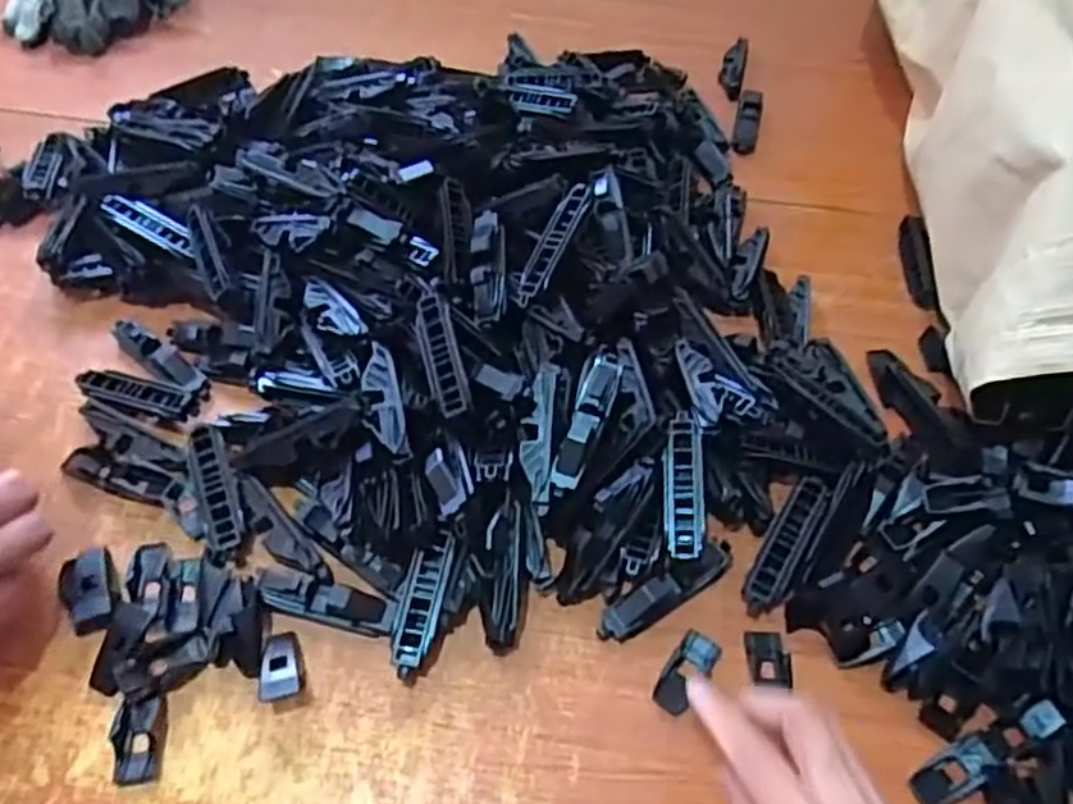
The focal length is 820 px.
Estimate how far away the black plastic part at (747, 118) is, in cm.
66.8
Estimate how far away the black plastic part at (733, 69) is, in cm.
70.9
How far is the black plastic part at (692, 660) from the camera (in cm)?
39.5
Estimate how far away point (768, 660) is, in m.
0.40
